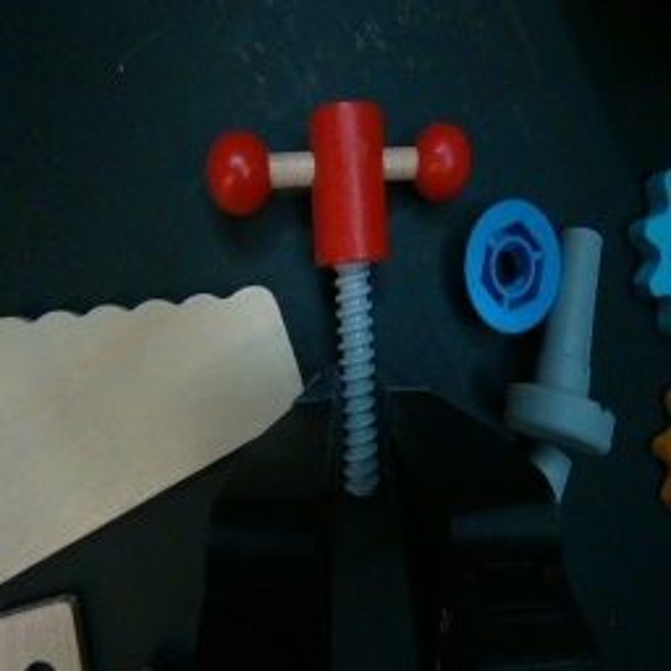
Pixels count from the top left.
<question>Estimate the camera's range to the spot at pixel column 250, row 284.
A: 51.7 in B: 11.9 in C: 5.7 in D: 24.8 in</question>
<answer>C</answer>
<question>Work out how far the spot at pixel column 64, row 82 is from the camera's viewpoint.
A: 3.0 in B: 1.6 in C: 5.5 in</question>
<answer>C</answer>
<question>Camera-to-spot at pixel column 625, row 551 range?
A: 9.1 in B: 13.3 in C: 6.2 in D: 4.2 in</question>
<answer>C</answer>
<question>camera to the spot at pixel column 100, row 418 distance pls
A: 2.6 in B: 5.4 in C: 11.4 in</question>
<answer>B</answer>
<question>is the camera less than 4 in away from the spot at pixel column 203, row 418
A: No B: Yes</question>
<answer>A</answer>
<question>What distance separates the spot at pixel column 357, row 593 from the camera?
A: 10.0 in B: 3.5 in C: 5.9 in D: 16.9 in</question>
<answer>C</answer>
